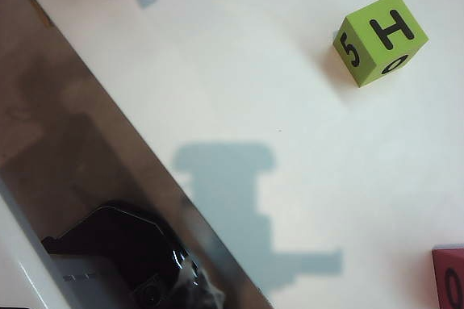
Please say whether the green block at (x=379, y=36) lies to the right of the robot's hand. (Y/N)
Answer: Y.
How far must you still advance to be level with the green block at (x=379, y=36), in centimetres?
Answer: Approx. 24.6 cm.
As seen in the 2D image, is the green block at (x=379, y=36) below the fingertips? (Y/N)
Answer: N.
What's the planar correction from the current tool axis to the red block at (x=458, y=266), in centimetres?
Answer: Right by 17.8 cm; down by 14.3 cm.
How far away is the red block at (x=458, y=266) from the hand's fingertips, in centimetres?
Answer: Approx. 26.0 cm.
